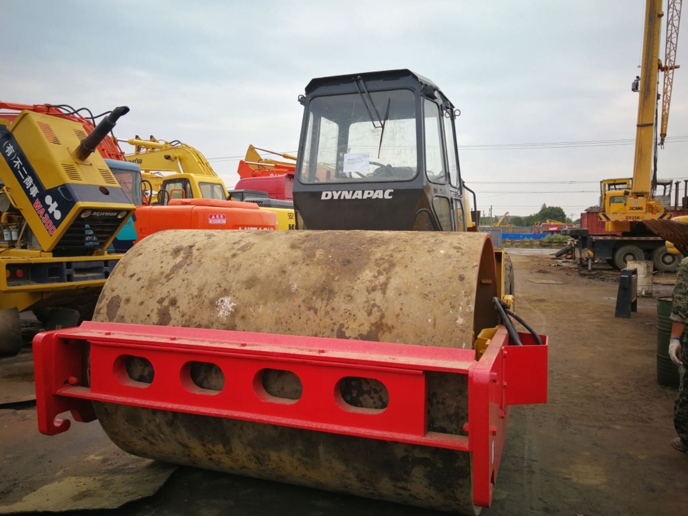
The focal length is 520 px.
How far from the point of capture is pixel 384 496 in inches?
84.7

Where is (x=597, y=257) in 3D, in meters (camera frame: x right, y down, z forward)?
(8.52, -0.02, 17.44)

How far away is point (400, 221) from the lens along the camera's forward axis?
3.61 meters

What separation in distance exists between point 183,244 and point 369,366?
1.38 m

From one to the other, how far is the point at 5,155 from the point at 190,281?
4983mm

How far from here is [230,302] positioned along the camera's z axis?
93.3 inches

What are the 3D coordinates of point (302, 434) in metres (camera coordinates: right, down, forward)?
(-0.17, 0.73, 2.16)

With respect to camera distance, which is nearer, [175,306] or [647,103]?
[175,306]

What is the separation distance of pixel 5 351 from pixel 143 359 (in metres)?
4.54

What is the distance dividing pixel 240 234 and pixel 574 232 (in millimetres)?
18166

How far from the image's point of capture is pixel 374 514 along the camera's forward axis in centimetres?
256

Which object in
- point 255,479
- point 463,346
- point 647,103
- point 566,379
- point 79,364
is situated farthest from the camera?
point 647,103

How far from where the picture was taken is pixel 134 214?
8203mm

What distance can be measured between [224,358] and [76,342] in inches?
30.8

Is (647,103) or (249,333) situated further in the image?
(647,103)

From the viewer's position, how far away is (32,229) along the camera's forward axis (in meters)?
6.08

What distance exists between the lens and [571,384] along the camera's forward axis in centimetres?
501

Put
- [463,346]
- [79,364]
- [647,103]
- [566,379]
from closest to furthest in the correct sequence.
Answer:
[463,346], [79,364], [566,379], [647,103]

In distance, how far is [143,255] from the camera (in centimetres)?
269

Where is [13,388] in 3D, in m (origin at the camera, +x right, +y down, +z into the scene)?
(-3.05, 1.20, 4.80)

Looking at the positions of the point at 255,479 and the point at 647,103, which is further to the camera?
the point at 647,103

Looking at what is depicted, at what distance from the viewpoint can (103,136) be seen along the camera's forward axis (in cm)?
605

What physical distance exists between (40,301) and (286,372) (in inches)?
202
